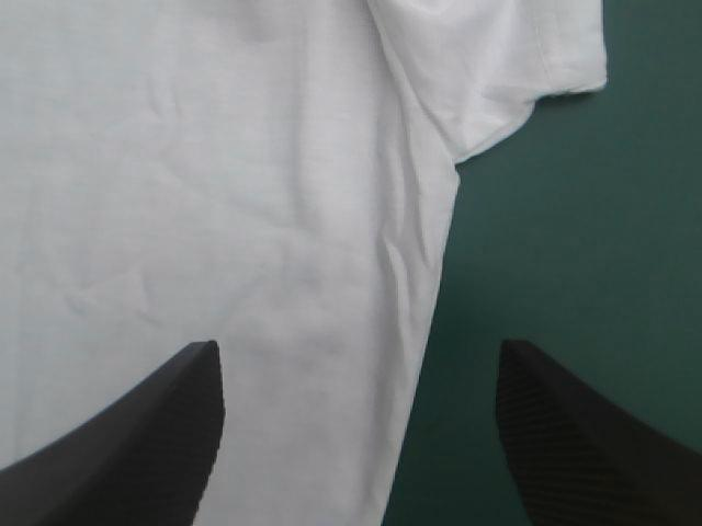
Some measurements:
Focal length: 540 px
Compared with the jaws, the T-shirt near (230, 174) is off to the left.
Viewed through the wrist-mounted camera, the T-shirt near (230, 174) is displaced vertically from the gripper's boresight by 22 mm up.
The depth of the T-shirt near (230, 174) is 209 mm.
